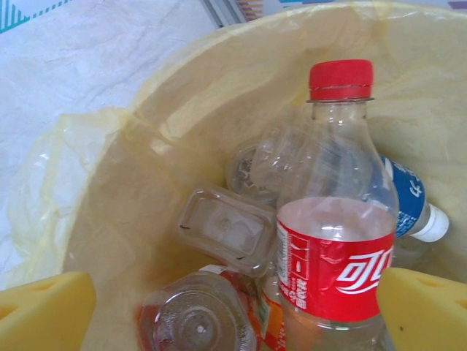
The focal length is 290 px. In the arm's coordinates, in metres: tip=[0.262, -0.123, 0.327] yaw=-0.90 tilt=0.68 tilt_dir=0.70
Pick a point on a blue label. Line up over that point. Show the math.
Blue label: at (409, 186)
Going straight down, the gripper lands at: (237, 260)
Error right in the picture ≈ 0.124 m
Error up in the picture ≈ 0.051 m
Picture right, in the arm's axes = (cos(yaw), sin(yaw)) = (cos(-0.90), sin(-0.90)) = (0.622, -0.783)
Picture up, in the arm's axes = (-sin(yaw), cos(yaw)) = (0.783, 0.622)
Move = error right × picture right + error up × picture up = 0.124 × (0.622, -0.783) + 0.051 × (0.783, 0.622) = (0.117, -0.065) m
Target = tip + move = (0.262, -0.123) + (0.117, -0.065) = (0.379, -0.188) m
Length of the move = √(0.117² + (-0.065)²) = 0.134 m
Lined up to begin with (within 0.02 m)? 0.134 ≥ 0.02, so no
